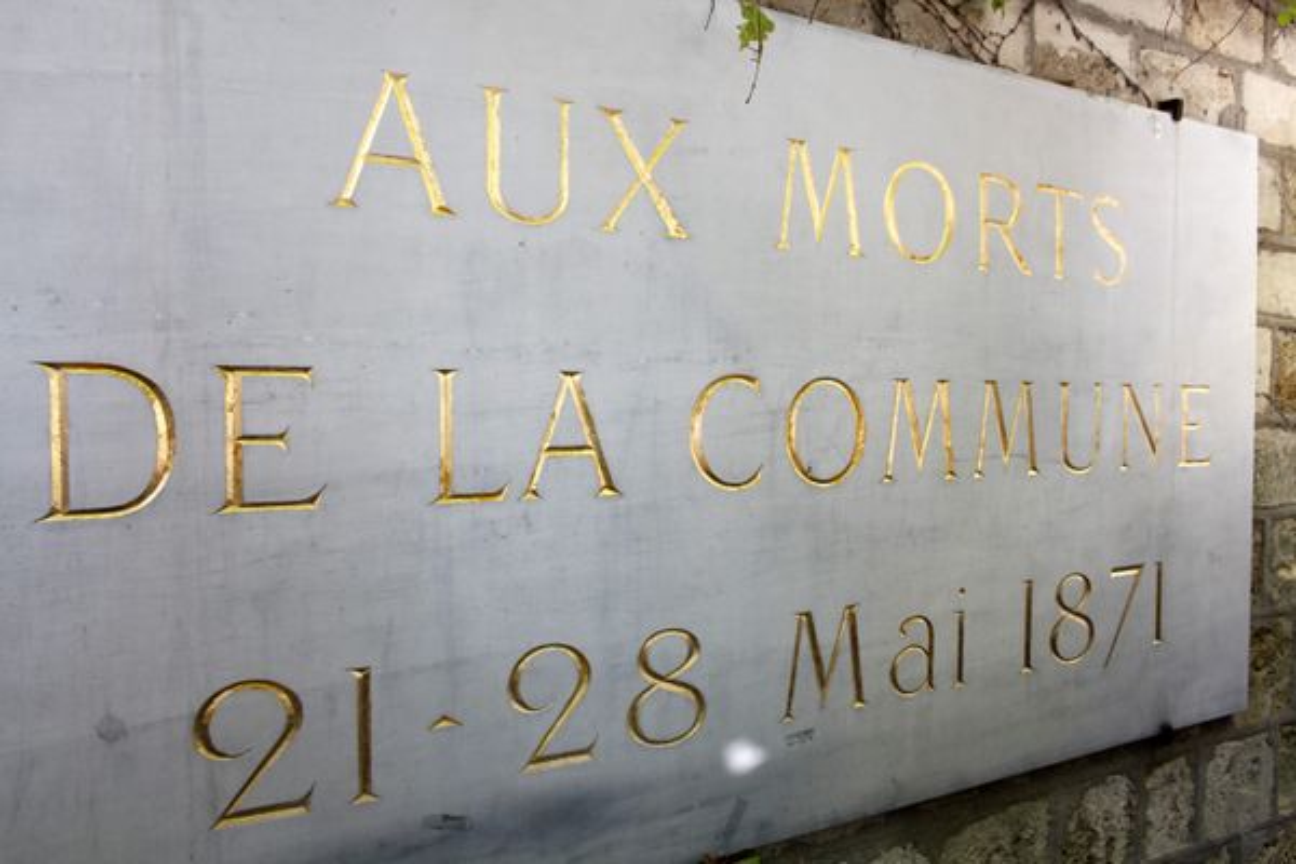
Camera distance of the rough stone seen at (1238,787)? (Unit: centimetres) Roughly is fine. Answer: approx. 220cm
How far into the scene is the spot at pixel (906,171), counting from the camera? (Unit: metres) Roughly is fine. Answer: approx. 1.70m
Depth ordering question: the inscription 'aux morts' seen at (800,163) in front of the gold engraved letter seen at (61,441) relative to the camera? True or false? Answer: false
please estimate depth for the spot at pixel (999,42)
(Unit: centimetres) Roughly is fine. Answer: approx. 190cm
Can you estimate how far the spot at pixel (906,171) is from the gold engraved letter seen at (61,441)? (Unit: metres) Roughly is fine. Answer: approx. 1.06m
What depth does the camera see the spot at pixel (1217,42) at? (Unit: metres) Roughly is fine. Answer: approx. 2.15m
